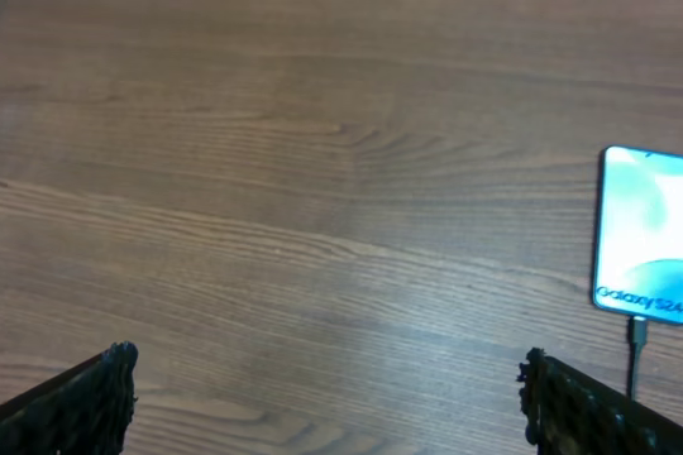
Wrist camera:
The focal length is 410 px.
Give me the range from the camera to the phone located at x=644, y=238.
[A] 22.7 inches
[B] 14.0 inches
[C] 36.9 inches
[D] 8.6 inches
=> B
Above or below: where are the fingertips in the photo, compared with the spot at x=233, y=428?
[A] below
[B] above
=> B
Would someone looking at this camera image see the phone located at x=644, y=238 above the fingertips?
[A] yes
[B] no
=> A
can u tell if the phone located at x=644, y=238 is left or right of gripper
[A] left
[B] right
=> B
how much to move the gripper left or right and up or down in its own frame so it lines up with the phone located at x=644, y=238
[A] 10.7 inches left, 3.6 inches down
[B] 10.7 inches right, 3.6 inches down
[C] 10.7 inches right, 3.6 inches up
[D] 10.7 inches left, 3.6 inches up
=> B
